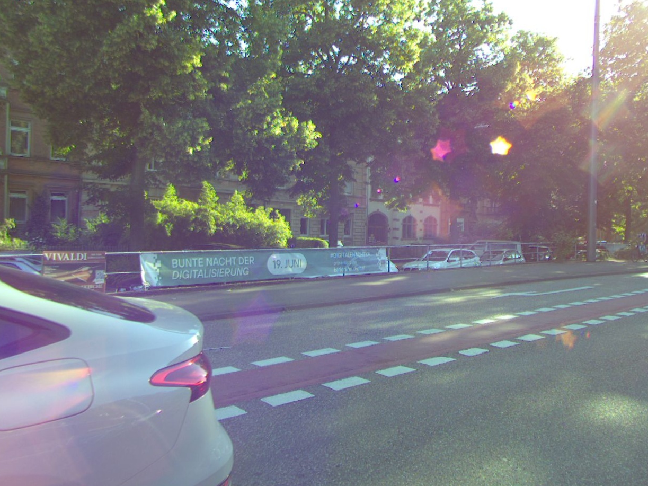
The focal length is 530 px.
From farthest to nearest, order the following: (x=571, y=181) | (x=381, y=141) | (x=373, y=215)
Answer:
(x=373, y=215)
(x=571, y=181)
(x=381, y=141)

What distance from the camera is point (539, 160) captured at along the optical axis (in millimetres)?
32088

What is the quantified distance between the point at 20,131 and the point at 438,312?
111 feet

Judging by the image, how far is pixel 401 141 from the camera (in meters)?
24.3

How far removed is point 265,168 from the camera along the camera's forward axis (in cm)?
1904

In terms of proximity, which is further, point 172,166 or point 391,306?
point 172,166

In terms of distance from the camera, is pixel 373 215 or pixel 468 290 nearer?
pixel 468 290

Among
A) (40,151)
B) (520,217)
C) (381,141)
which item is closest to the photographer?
(381,141)

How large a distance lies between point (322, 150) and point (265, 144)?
6745 mm

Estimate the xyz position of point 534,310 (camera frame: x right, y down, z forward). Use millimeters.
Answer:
(3980, 1230, 10110)

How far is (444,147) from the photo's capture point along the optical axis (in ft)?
103

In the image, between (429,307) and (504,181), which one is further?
(504,181)

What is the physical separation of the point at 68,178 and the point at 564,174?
3241 cm

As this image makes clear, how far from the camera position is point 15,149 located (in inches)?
1122

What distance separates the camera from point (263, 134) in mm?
16791

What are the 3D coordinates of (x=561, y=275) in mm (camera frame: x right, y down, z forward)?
(7749, 1030, 17460)

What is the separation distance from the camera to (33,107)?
1921cm

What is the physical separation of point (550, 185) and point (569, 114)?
900 centimetres

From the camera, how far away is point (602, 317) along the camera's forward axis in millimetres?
9519

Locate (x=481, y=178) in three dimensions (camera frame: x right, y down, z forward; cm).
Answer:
(930, -368, 3126)

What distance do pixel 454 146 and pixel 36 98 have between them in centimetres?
2206

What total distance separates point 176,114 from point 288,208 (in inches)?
1047

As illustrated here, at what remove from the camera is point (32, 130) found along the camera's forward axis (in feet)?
93.7
